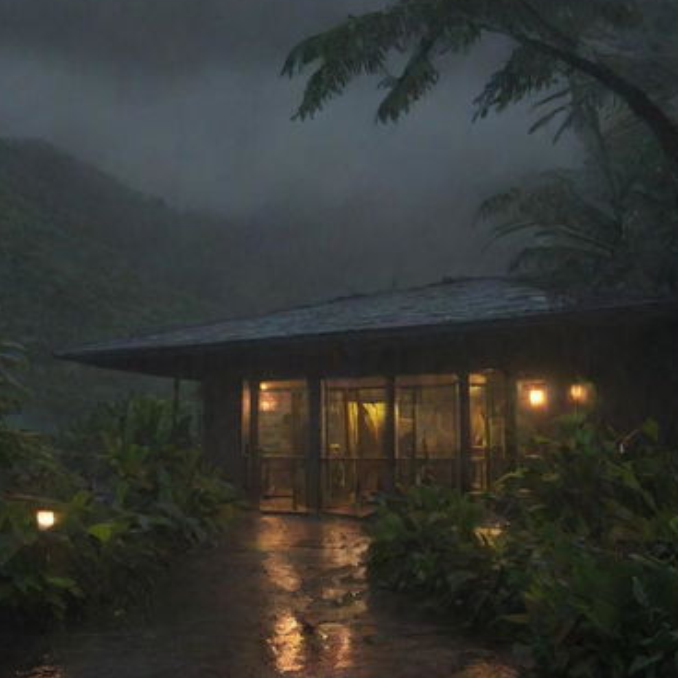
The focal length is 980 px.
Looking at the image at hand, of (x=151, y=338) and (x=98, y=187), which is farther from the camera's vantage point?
(x=98, y=187)

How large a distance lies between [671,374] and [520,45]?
5.21 metres

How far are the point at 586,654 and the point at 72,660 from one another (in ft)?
9.44

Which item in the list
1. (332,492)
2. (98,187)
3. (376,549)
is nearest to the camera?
(376,549)

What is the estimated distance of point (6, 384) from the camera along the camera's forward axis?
6.97 meters

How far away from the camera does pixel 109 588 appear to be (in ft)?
24.9

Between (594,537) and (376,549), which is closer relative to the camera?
(594,537)

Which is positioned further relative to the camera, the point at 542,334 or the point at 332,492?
the point at 332,492

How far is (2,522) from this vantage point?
22.1 feet

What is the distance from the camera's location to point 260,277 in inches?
2844

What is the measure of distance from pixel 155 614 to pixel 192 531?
3795 millimetres

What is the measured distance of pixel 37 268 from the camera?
39493mm

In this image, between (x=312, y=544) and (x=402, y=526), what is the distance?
260cm

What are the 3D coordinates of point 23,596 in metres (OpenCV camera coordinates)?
(-2.12, 1.72, 6.56)

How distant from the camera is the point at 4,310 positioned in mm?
36363

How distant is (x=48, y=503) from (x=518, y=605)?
3559mm

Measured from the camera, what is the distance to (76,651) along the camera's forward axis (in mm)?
5924

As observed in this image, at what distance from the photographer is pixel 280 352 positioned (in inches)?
637

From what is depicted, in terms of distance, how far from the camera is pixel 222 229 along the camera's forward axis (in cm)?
7330

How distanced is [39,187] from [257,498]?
42.3m

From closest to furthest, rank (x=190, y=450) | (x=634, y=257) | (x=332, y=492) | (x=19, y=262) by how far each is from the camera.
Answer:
(x=634, y=257) → (x=190, y=450) → (x=332, y=492) → (x=19, y=262)

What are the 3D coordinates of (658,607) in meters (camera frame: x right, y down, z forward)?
(1.61, 1.35, 5.13)

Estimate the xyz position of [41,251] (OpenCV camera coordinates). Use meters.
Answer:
(-12.64, -3.72, 41.07)
